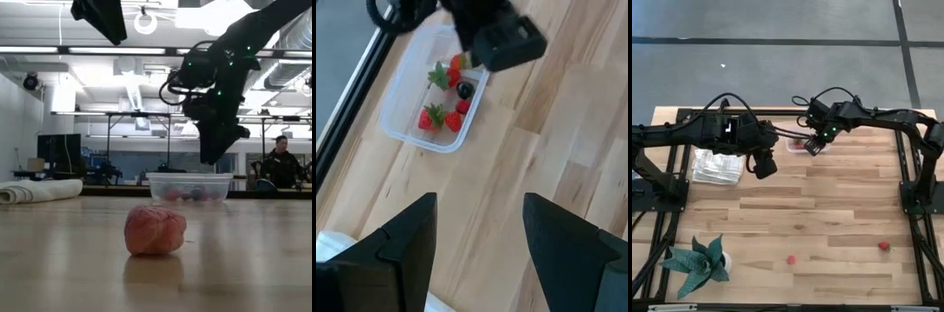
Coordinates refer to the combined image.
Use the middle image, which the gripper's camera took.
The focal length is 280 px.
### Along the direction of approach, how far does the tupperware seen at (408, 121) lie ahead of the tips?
31.9 cm

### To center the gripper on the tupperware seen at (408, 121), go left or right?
left

